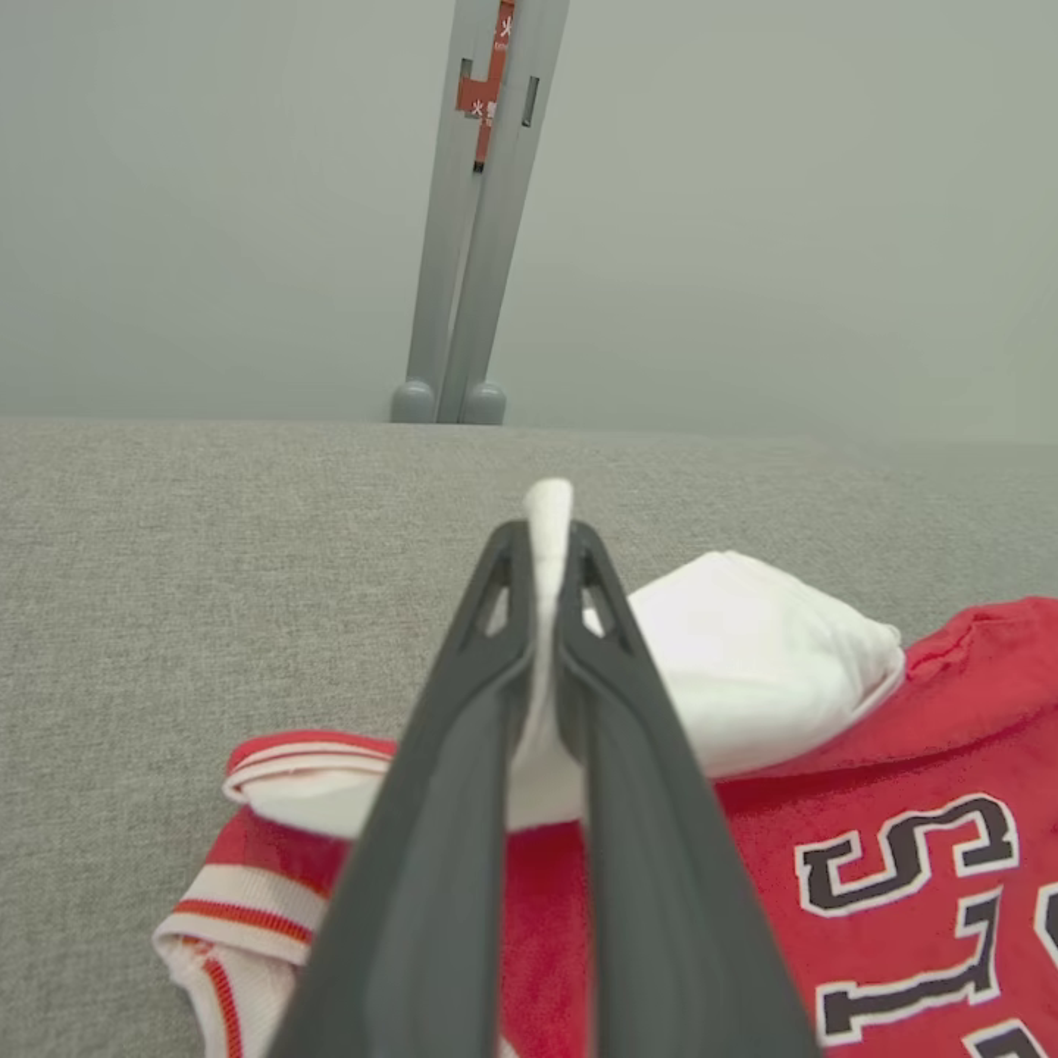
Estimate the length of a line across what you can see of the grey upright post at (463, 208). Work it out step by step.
Real size ≈ 7.6 cm
Edge pixels: (429, 203), (521, 217)
Apparent size = √((521 - 429)² + (217 - 203)²) = 93 px
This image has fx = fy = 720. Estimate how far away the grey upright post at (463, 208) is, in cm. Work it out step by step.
Depth = focal length · real size / apparent size = 720 · 7.6 / 93 = 58.8 cm
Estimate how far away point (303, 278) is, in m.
0.568
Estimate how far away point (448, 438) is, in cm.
35.1
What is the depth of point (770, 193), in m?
0.647
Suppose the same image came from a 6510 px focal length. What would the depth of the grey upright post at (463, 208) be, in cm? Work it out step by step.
Depth = focal length · real size / apparent size = 6510 · 7.6 / 93 = 532.0 cm
